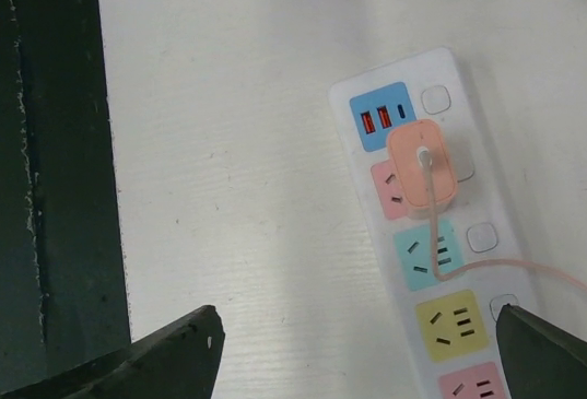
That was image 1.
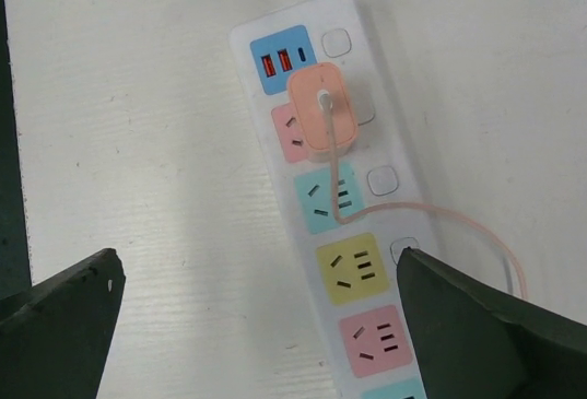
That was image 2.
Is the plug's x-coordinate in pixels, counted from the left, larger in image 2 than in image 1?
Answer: no
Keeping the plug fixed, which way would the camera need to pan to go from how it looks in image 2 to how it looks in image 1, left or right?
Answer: left
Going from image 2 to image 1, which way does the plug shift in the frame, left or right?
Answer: right
